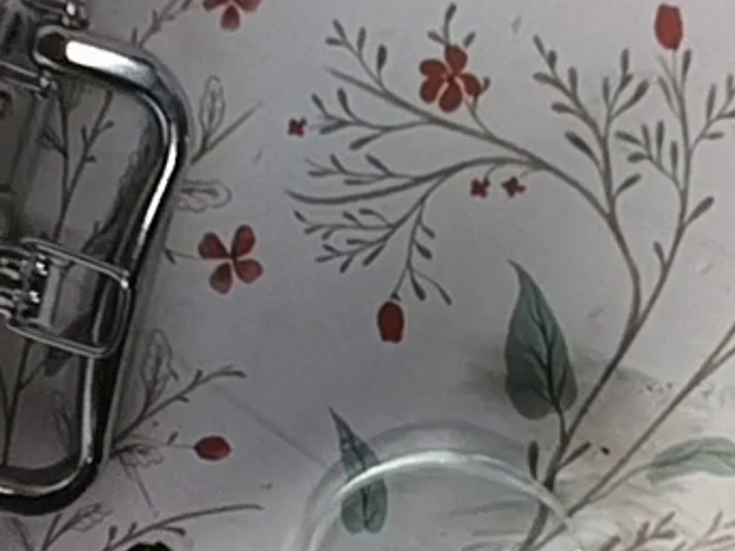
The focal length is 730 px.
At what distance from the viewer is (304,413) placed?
0.501ft

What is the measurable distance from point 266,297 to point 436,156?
0.150 ft

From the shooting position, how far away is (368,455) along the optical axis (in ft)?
0.497

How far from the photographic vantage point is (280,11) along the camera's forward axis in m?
0.145

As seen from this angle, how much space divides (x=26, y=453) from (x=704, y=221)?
16.5cm

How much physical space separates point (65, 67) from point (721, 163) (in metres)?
0.131

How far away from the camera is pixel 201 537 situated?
16.0 cm

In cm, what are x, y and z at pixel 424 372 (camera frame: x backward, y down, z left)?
(-14.8, 2.0, -1.1)

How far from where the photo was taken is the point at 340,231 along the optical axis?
0.148 m

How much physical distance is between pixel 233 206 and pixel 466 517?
3.17 inches

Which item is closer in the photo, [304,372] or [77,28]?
[77,28]

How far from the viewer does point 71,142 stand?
156 millimetres

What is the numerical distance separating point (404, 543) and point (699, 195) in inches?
3.74

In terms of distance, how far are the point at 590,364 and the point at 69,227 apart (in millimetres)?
117

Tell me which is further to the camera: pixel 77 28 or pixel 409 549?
pixel 409 549

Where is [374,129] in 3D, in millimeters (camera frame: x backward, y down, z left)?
(-144, -29, -1)

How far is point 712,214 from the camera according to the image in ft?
0.443

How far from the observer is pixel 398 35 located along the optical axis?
0.142m

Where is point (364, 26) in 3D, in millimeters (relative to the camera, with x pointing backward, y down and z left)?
(-143, -50, 1)

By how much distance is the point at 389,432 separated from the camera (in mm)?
150
